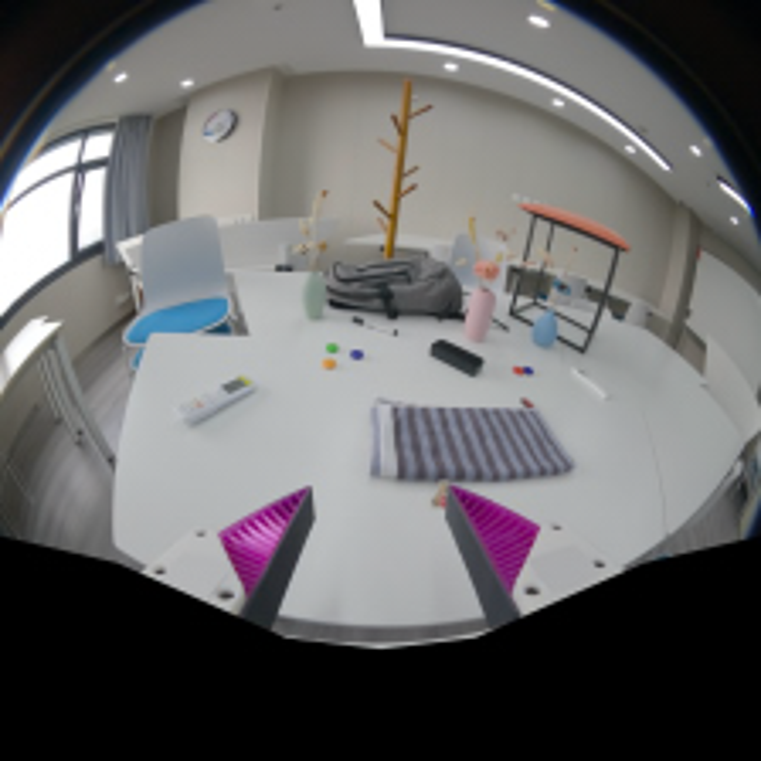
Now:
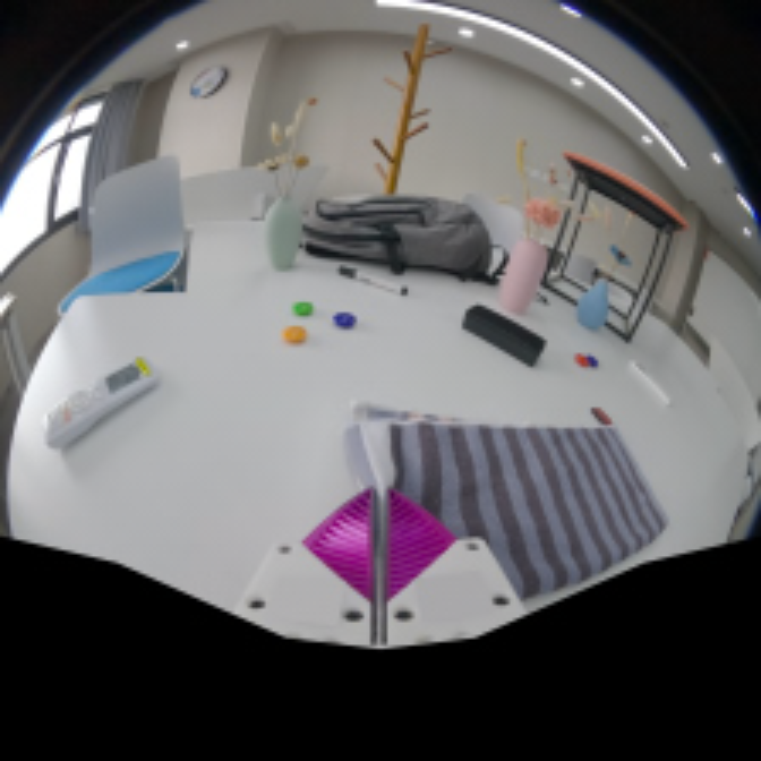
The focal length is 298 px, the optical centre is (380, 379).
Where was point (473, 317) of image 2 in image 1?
[437, 348]
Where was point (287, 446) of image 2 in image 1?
[331, 415]
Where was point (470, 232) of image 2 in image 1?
[443, 285]
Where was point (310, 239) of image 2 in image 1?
[332, 296]
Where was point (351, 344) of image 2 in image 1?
[363, 369]
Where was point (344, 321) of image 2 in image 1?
[357, 355]
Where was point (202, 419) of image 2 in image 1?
[286, 405]
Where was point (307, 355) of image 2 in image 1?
[338, 376]
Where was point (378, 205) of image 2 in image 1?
[377, 269]
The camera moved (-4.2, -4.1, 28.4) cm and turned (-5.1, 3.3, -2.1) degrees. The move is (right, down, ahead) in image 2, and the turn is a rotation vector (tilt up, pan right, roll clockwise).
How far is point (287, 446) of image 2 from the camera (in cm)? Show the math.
Match in image 1: (331, 415)
Lens distortion: small
Without the rotation = (331, 415) rotated by (5.1, -3.3, 2.1) degrees = (313, 386)
Parallax in y = 386 − 446 = -60 px
Pixels from centre = 386 − 379 = 7 px
Depth = (focal length × move down − pixels from centre × move ahead) / parallax = (298 × (-4.1) − 7 × 28.4) / (-60) = (-1221.8 − 198.8) / (-60) = -1420.6 / (-60) = 23.7 cm
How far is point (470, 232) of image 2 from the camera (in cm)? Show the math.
Match in image 1: (443, 285)
Lens distortion: too large to triangulate
Estimated depth ≈ 58.7 cm
